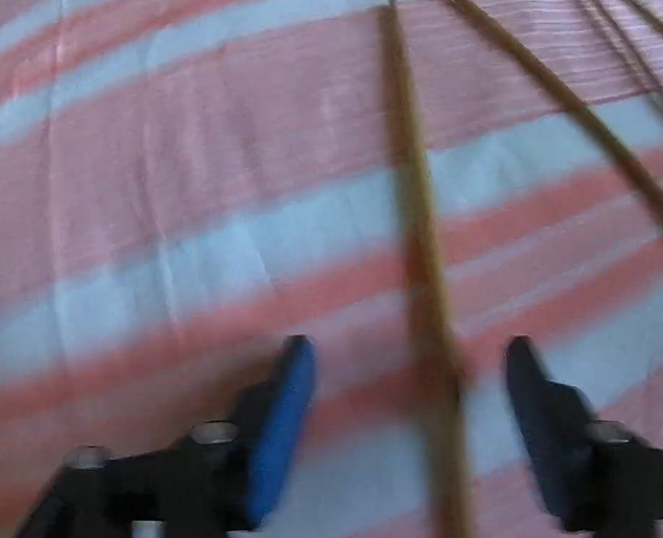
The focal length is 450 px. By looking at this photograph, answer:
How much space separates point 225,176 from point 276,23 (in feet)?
0.268

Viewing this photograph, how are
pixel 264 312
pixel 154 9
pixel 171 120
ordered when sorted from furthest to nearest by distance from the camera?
pixel 154 9, pixel 171 120, pixel 264 312

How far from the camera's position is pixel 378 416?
0.125 meters

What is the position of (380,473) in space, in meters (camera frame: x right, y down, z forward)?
(0.012, 0.059, 0.120)

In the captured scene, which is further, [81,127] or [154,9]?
[154,9]

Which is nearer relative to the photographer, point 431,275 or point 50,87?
point 431,275

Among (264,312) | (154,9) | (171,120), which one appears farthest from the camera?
(154,9)

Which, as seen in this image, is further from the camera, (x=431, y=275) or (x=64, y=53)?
(x=64, y=53)

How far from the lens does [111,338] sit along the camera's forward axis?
0.136 meters

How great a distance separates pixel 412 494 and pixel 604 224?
0.377 feet

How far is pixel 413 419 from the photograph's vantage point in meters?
0.124

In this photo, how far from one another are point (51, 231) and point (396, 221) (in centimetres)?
13.2

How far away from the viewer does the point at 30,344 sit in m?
0.136

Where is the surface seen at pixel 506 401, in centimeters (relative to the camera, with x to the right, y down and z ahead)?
(5.1, 4.1, 12.4)

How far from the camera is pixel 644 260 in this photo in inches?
5.30

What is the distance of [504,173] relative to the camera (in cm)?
14.9

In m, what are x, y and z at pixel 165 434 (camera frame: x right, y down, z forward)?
(-0.053, 0.051, 0.126)

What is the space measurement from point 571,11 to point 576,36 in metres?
0.021

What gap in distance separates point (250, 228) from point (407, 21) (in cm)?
11.8

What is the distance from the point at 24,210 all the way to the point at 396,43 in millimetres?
174

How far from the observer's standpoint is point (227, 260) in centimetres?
14.4

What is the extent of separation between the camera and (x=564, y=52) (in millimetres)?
170

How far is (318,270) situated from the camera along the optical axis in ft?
0.464
